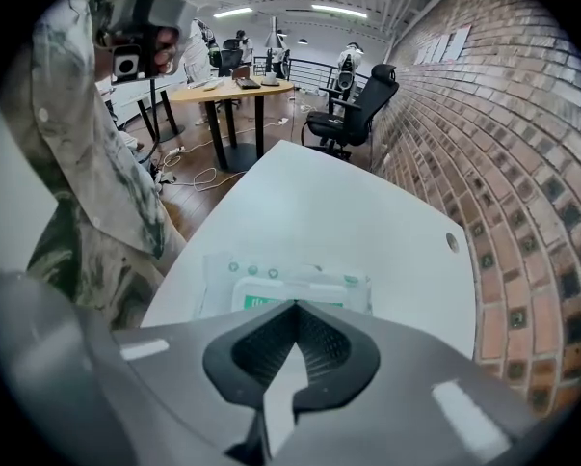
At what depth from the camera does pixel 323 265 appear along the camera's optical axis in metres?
0.199

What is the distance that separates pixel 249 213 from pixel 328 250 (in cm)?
13.7

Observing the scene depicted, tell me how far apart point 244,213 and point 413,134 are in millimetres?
1262

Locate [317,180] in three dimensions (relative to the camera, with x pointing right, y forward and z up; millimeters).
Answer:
(54, 277, 104)

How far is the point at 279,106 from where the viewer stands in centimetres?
235.8

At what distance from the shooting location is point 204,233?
20.5cm

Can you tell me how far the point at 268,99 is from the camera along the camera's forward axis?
8.387 feet

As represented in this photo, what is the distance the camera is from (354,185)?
28.2cm

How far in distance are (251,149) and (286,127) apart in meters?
0.791

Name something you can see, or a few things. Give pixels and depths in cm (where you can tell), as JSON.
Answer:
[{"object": "brick wall", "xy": [525, 178]}, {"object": "office chair", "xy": [356, 107], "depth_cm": 80.4}]

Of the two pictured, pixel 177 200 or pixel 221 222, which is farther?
pixel 177 200

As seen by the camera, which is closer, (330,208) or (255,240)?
(255,240)

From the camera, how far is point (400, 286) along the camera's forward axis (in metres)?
0.191

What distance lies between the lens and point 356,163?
5.220 ft

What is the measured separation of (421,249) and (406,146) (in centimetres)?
107.7

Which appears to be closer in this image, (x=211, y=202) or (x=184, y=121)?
(x=211, y=202)

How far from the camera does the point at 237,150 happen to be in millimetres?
1480

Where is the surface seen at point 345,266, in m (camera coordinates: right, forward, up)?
(0.080, 0.201, -0.050)
